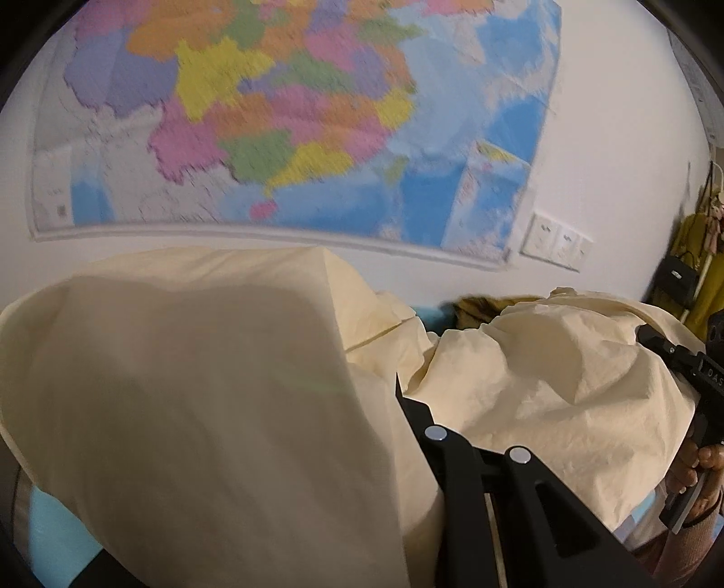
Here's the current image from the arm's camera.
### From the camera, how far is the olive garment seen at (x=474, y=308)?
It's 17.4 inches away.

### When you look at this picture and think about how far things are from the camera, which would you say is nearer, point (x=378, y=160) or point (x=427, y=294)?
The closer one is point (x=378, y=160).

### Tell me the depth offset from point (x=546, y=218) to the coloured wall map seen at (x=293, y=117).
Close to -6.1 inches.

